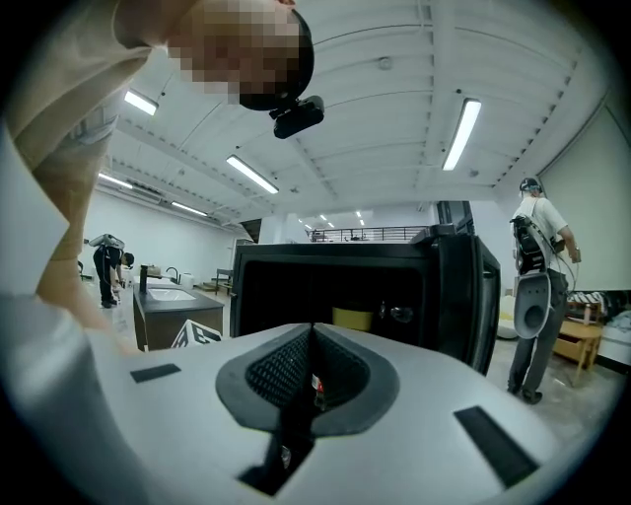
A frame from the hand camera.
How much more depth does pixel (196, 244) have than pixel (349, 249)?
4.57 metres
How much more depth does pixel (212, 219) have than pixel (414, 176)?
2.60 metres
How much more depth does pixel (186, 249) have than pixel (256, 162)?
1.92 metres
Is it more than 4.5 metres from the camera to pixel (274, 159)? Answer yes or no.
no
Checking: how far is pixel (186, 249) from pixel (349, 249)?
6.38 metres
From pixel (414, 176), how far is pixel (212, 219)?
6.55 metres
